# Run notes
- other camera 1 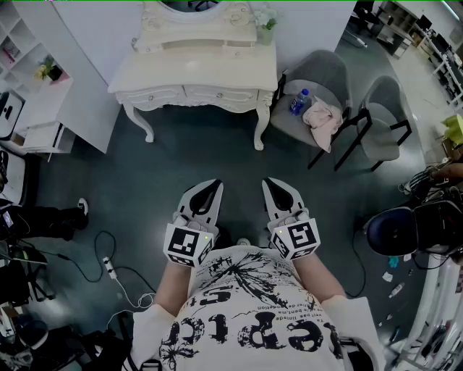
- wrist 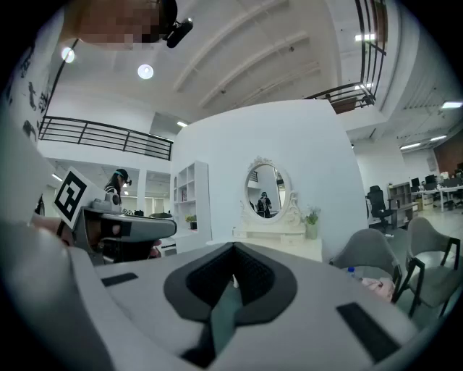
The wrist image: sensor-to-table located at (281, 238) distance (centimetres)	78
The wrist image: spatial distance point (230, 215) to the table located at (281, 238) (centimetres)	77
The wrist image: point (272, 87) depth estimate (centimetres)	344
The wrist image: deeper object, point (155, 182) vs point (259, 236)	point (155, 182)
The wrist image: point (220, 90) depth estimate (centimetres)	357
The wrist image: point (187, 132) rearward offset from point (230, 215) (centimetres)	126
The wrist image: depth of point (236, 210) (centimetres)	136
